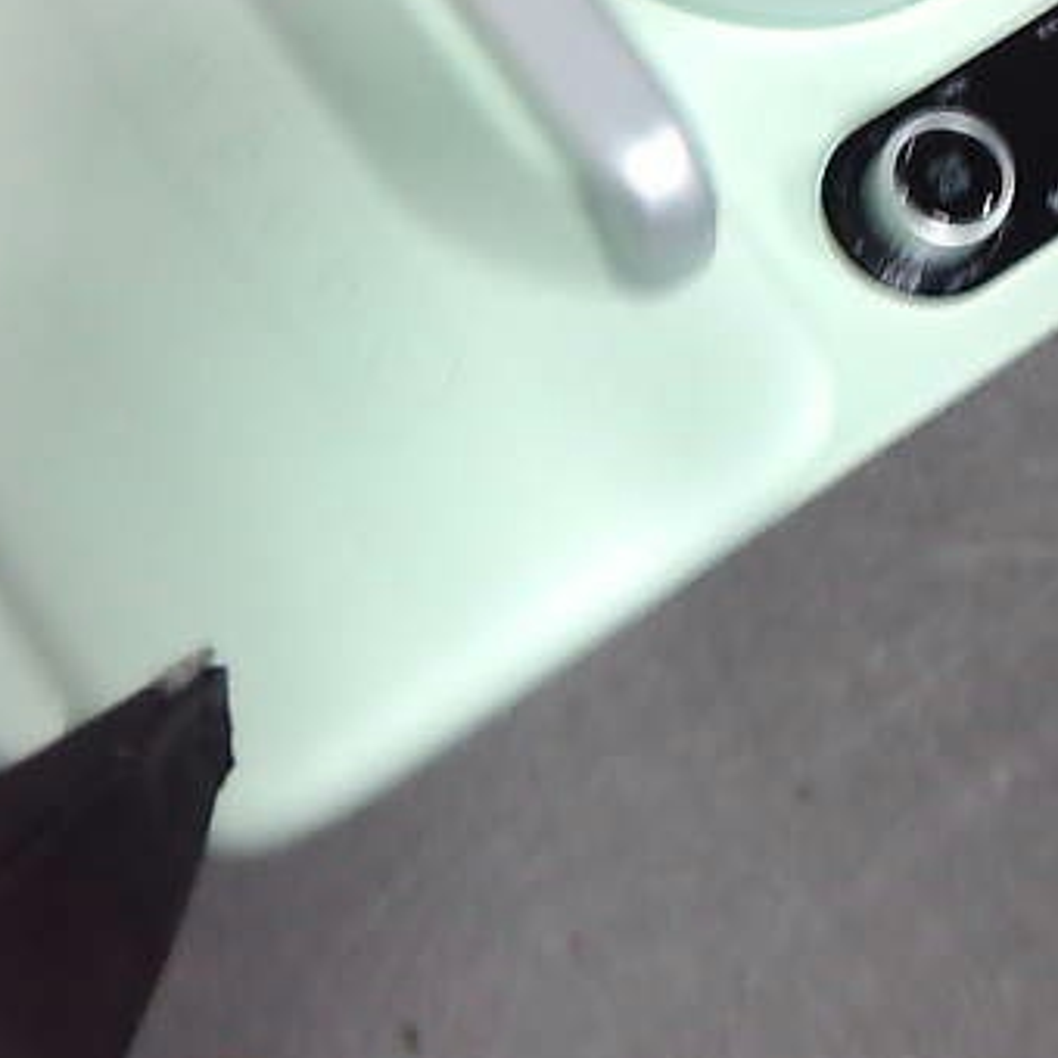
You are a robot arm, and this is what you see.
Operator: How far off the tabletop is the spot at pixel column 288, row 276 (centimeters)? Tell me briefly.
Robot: It's 9.0 centimeters up.
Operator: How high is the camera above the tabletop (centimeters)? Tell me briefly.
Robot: It's 37.2 centimeters up.
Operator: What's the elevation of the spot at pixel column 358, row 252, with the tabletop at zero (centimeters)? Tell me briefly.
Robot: It's 9.0 centimeters up.
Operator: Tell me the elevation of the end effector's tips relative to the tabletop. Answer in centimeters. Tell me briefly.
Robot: I'd estimate 24.7 centimeters.
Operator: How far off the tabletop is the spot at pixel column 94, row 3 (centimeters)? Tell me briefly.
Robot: Its height is 9.0 centimeters.
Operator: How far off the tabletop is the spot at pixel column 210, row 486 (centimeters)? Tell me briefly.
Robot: It's 8.9 centimeters up.
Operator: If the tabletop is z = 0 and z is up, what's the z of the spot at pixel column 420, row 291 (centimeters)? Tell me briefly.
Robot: It's 9.0 centimeters up.
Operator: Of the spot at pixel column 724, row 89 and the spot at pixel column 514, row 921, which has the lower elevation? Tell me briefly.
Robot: The spot at pixel column 514, row 921 is lower.
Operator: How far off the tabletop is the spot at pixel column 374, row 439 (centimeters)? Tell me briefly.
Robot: Its height is 8.9 centimeters.
